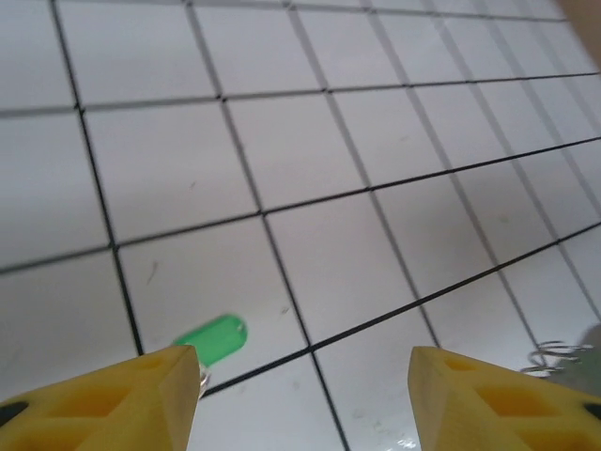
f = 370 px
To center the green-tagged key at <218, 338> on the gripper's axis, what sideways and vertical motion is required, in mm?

left by 51 mm, down by 89 mm

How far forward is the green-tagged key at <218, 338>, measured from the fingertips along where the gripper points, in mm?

about 104 mm

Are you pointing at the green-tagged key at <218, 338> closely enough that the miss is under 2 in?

no

